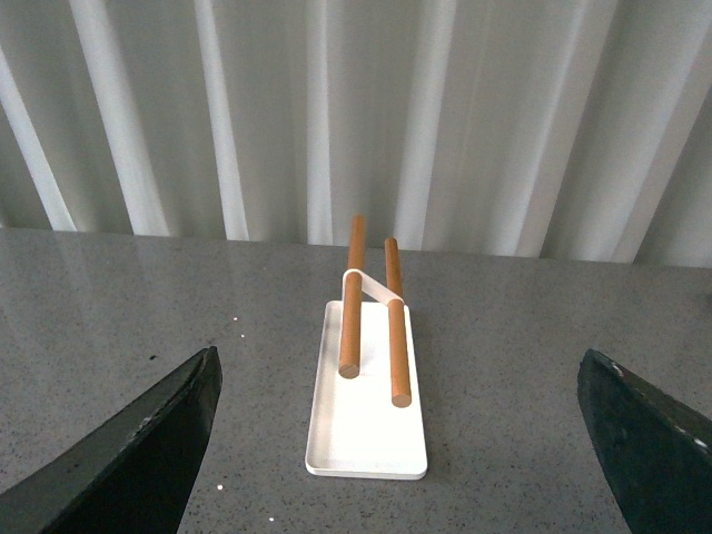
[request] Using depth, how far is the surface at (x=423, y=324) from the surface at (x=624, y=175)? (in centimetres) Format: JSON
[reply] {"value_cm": 38.0}
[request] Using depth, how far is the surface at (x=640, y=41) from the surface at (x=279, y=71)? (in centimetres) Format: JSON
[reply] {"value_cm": 47.5}
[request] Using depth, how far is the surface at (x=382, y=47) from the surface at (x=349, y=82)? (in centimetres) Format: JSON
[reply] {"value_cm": 6.3}
